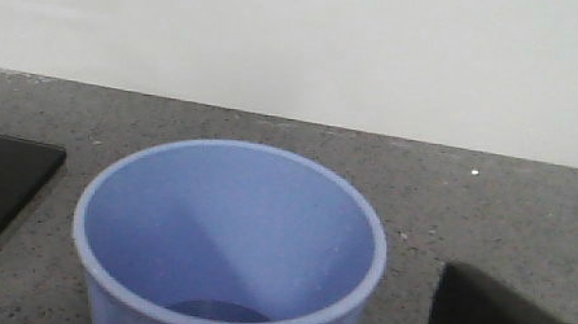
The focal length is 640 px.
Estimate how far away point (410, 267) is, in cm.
32.7
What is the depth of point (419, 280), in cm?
32.0
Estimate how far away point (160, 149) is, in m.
0.201
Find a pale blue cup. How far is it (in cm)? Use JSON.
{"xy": [233, 255], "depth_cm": 21.4}
